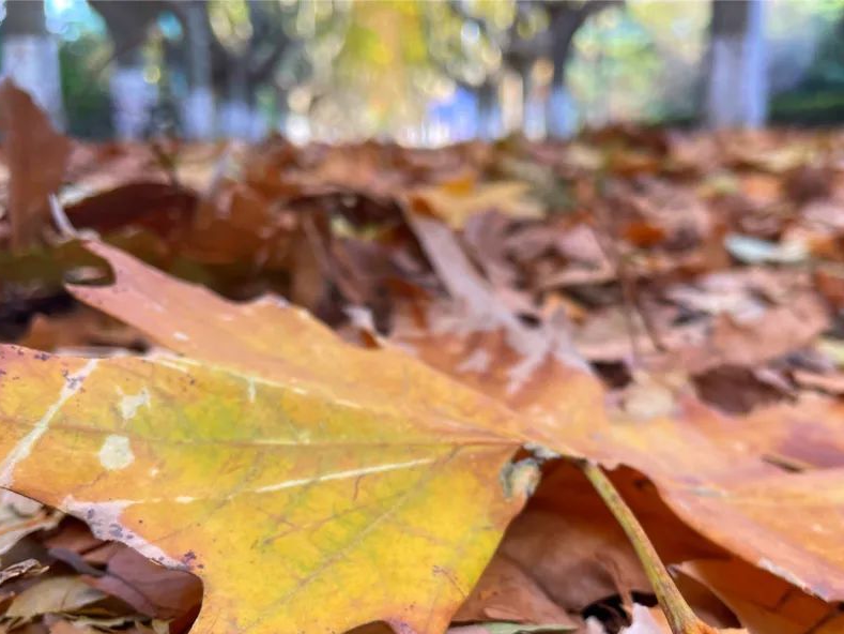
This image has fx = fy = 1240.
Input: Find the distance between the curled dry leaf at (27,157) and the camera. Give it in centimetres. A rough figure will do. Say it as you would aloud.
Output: Fifty-three centimetres.
